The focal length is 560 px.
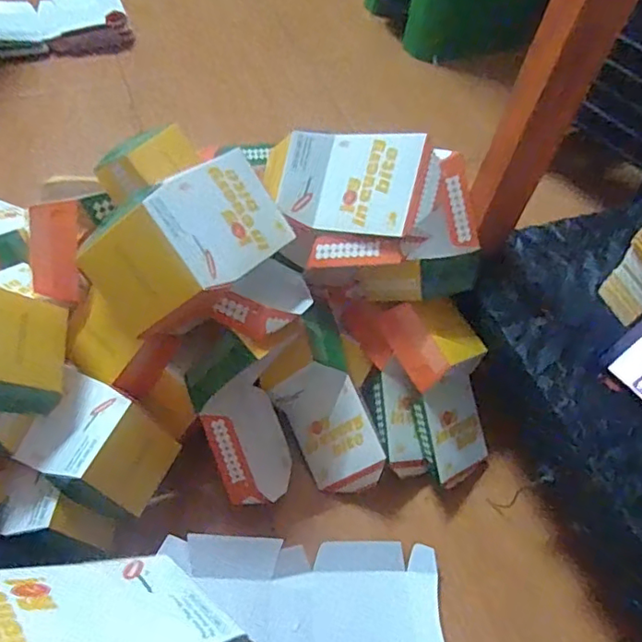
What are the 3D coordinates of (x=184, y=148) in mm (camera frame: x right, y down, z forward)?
(-150, -182, 610)

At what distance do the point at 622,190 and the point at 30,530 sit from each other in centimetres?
122.6

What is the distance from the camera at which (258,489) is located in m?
0.630

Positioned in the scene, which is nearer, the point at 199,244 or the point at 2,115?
the point at 199,244

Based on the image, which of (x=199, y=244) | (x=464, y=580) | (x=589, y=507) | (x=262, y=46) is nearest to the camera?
(x=199, y=244)

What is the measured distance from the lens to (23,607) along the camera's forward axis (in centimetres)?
22.7

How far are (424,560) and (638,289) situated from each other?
0.393 meters

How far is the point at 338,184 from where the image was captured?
2.117 feet

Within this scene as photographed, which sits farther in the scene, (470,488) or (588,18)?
(470,488)

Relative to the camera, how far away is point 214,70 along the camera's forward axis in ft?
3.997

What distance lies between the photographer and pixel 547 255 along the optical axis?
73.6 centimetres

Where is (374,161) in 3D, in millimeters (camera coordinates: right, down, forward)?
(54, -165, 614)

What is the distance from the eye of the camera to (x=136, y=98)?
1114 mm

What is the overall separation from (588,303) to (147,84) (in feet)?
3.050

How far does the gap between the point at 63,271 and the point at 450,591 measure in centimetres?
55.6

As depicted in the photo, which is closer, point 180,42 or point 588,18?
point 588,18

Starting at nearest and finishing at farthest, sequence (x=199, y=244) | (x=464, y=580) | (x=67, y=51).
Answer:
(x=199, y=244)
(x=464, y=580)
(x=67, y=51)

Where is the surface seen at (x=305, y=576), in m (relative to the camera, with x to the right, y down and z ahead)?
(-0.019, 0.289, 0.598)

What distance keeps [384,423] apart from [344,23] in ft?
3.682

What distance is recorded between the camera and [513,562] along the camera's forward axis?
648mm

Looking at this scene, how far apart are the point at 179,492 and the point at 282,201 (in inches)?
14.08

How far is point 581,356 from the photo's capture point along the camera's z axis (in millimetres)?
645

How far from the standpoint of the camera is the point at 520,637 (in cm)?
59.5
